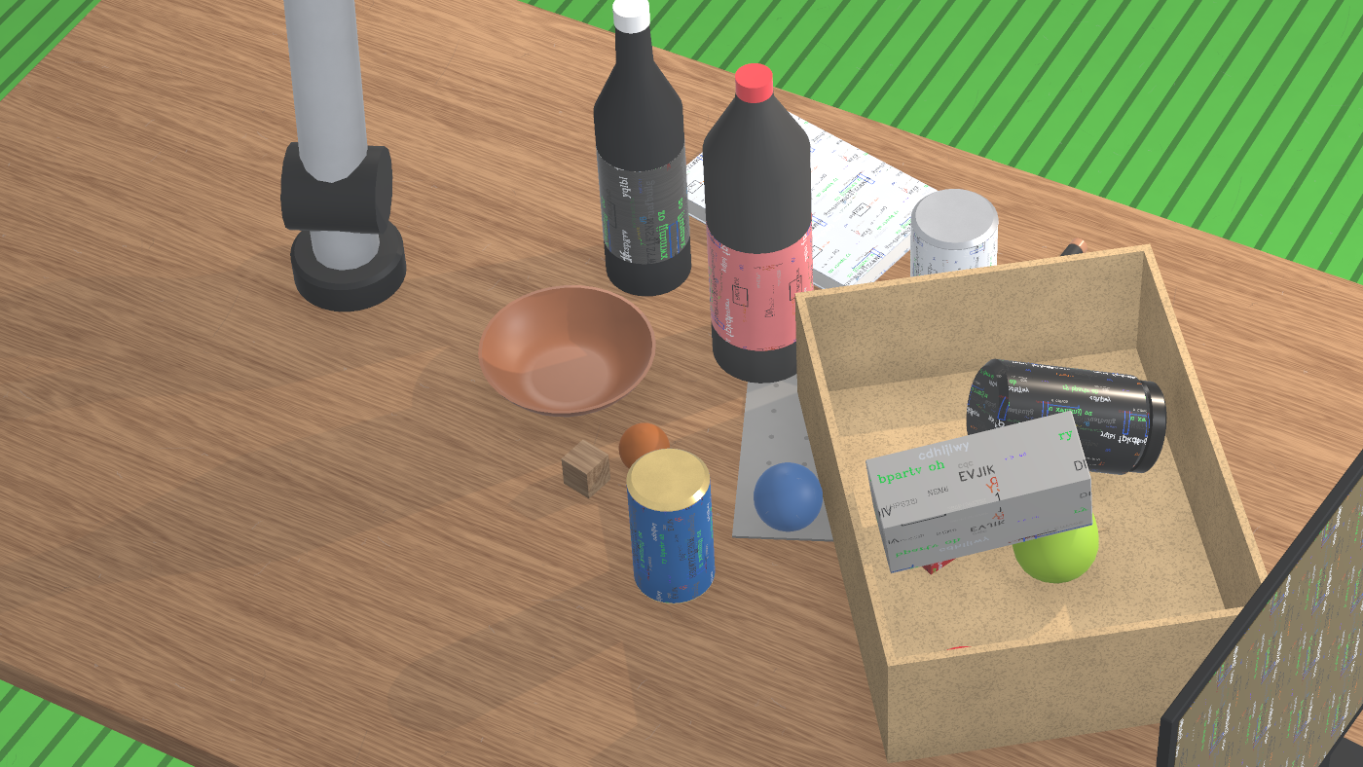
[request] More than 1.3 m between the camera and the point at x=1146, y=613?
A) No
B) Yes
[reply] B
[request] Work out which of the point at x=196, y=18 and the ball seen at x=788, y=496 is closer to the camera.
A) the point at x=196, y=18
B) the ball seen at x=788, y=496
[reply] B
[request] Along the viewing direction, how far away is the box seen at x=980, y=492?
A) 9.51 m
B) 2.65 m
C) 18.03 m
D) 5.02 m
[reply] B
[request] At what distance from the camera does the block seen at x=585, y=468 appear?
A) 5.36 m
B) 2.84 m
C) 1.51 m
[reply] B
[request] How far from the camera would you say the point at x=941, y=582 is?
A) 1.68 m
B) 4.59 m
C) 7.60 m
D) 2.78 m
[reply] D
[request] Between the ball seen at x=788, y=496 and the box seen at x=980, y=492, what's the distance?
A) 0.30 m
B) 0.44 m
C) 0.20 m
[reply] C
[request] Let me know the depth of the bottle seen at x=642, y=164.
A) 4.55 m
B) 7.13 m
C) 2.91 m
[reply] C
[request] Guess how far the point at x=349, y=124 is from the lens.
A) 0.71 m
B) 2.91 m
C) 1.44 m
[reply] B
